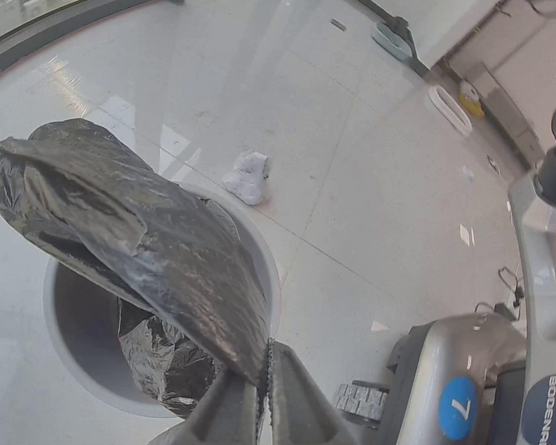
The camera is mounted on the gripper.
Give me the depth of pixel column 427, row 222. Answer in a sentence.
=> The range from the camera to pixel column 427, row 222 is 89.7 cm.
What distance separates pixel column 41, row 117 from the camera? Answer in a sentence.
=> In camera coordinates, pixel column 41, row 117 has a depth of 43.7 cm.
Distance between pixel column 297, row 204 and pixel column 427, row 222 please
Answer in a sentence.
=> Pixel column 297, row 204 and pixel column 427, row 222 sit about 56.9 cm from each other.
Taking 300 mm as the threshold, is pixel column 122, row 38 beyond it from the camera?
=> yes
